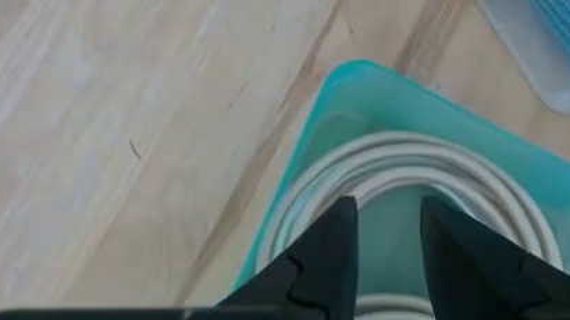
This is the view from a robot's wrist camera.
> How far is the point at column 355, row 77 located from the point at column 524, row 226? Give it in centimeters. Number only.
12.3
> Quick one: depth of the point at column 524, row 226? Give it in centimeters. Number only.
22.3
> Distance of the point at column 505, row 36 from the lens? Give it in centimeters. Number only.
26.9
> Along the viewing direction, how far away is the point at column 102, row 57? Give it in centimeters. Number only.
24.8
